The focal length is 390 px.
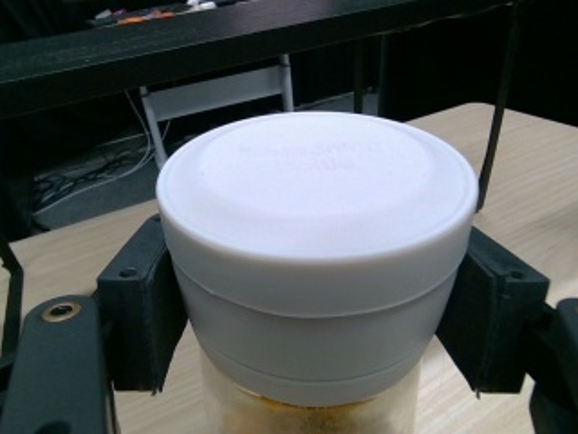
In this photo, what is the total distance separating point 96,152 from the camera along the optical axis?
2.125 metres

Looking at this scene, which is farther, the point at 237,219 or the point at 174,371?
the point at 174,371

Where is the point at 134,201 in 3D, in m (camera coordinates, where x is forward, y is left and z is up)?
(1.768, 0.711, 0.070)

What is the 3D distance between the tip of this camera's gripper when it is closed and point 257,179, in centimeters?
4.7

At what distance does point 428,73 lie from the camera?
149.0 cm

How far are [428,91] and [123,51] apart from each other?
1.489m

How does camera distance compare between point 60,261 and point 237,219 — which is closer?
point 237,219

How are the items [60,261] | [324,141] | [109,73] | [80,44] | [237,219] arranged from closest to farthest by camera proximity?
[237,219] → [324,141] → [109,73] → [80,44] → [60,261]

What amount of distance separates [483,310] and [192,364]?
250 mm

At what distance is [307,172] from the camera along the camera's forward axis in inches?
2.81

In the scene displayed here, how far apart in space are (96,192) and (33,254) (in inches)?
63.50

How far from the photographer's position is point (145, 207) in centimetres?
48.8

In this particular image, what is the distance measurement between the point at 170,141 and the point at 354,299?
2279 mm

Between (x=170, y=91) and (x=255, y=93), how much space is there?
1.484 ft

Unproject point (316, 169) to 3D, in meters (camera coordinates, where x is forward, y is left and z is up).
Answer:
(0.073, -0.005, 0.009)

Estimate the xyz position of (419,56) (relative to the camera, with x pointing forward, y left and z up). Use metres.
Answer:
(1.452, -0.477, 0.584)

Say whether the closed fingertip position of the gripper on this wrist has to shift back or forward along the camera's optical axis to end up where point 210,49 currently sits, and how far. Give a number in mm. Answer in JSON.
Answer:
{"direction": "forward", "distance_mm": 95}

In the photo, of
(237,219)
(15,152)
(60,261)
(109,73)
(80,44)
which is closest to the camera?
(237,219)

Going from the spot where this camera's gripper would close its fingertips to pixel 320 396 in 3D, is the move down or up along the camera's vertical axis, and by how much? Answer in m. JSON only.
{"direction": "down", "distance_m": 0.024}

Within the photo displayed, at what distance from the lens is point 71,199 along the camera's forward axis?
1828 mm

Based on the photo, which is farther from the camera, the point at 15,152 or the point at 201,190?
the point at 15,152

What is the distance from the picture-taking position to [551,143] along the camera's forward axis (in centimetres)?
54.2

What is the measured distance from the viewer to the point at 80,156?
209.3 cm

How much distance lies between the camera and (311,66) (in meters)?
2.452

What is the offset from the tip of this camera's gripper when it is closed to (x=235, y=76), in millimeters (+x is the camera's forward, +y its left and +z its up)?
(1886, 279, 726)

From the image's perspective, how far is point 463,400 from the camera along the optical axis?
0.795ft
